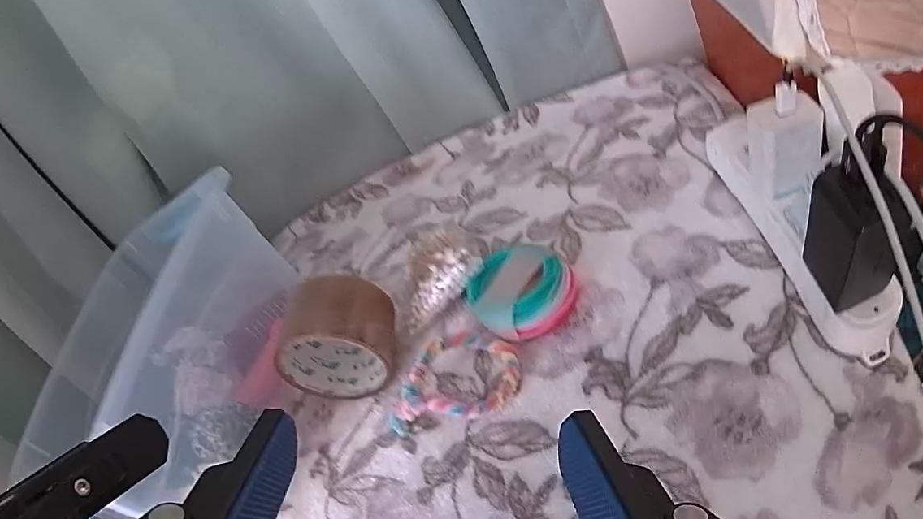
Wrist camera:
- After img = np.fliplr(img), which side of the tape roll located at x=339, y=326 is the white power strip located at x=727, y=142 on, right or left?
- Left
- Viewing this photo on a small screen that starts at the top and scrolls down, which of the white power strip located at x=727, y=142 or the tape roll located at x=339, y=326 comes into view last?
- The tape roll
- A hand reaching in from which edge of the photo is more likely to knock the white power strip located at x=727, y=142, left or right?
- Right
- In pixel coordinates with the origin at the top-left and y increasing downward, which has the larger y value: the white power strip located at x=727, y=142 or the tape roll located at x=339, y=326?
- The tape roll
